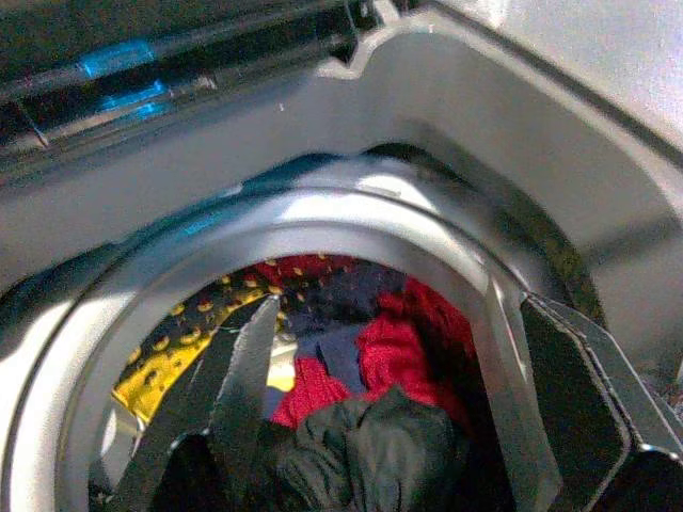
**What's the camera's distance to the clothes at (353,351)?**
approx. 23.2 inches

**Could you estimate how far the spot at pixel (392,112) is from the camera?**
approx. 12.2 inches

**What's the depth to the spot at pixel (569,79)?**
approx. 9.3 inches

